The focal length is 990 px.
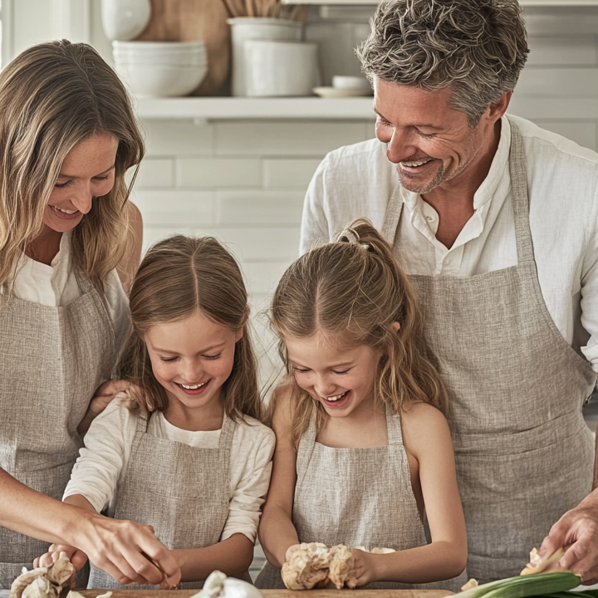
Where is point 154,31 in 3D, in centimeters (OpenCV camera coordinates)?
(-43, -79, 290)

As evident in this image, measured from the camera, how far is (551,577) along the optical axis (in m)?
1.25

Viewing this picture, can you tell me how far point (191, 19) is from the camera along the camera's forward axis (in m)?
2.90

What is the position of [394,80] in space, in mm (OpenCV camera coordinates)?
(149, -341, 1551)

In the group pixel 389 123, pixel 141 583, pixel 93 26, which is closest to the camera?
pixel 141 583

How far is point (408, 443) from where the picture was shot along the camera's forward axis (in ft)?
5.38

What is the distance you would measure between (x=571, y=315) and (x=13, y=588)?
1009 millimetres

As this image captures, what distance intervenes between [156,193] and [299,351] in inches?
59.8

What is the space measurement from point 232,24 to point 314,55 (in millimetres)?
252

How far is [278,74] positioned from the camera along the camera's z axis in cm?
280

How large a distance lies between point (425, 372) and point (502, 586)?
1.63ft

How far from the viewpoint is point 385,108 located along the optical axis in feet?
5.16

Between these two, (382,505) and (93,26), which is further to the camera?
(93,26)

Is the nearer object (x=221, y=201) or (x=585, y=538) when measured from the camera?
(x=585, y=538)

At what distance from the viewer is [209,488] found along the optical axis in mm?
1619

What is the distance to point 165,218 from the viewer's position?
3.02 metres

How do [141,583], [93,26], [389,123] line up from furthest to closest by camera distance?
1. [93,26]
2. [389,123]
3. [141,583]

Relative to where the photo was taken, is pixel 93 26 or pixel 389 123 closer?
pixel 389 123

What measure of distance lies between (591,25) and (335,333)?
1.81 meters

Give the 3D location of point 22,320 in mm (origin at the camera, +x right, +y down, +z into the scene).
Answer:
(-449, 34, 1596)

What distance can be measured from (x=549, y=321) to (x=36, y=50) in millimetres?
956

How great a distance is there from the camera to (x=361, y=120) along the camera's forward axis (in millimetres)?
3025

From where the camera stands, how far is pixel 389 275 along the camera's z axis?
1655mm
